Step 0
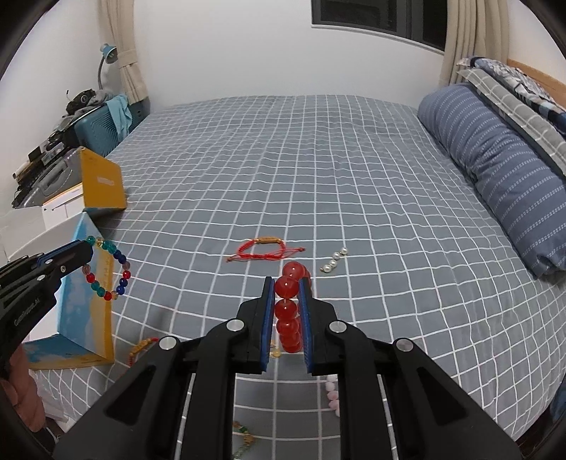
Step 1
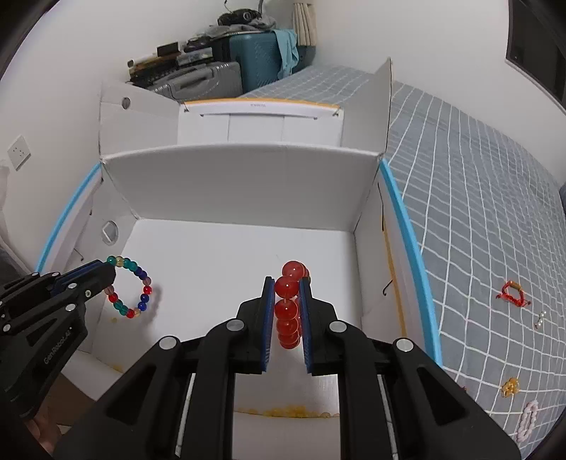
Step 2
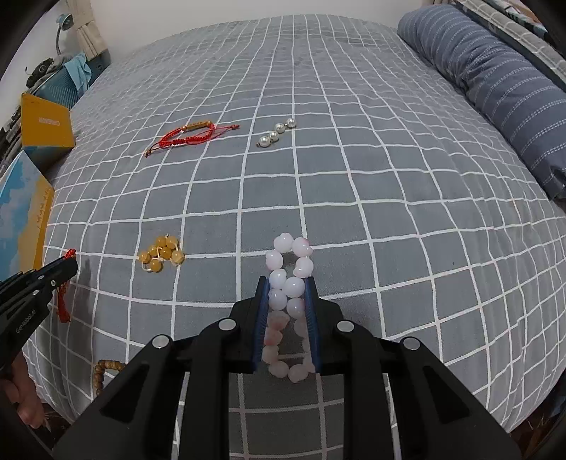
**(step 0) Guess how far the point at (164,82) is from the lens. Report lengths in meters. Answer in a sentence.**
It's 0.861 meters away.

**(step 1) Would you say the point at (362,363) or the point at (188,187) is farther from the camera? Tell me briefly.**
The point at (188,187), I'd say.

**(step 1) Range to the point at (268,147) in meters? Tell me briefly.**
Roughly 0.188 meters from the viewpoint.

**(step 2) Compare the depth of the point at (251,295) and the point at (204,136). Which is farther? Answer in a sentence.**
The point at (204,136) lies farther out.

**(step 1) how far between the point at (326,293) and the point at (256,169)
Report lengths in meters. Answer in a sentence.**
They're about 0.147 meters apart.

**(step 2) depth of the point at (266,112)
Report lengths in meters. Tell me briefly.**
Estimated at 0.253 meters.

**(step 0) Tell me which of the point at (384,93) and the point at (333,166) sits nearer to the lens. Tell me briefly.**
the point at (333,166)

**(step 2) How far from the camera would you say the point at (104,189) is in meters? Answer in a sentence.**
The depth is 0.198 meters.

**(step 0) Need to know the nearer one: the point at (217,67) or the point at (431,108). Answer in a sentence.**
It's the point at (431,108).

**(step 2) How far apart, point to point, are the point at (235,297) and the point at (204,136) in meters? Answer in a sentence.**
My estimate is 0.186 meters.

